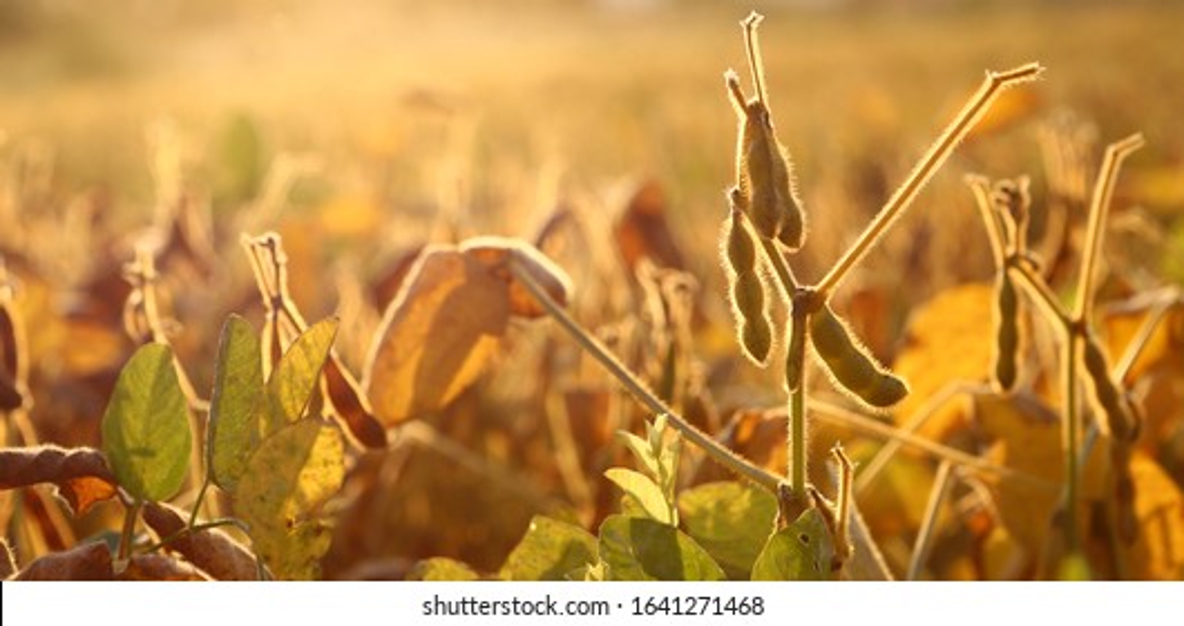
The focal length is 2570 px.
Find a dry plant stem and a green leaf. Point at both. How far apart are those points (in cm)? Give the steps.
Dry plant stem: at (642, 390), depth ≈ 76.8 cm
Green leaf: at (235, 403), depth ≈ 73.7 cm
Offset across the image ≈ 11.7 cm
Depth offset = 76.8 − 73.7 = 3.1 cm
Straight-line distance = √(offset across the image² + depth offset²) = √(11.7² + 3.1²) = 12.1 cm
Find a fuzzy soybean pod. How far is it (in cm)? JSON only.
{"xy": [747, 289], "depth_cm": 69.9}
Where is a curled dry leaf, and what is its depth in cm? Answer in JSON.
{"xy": [452, 323], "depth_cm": 86.0}
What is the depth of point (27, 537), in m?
0.901
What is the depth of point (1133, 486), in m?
0.905
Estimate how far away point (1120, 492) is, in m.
0.898
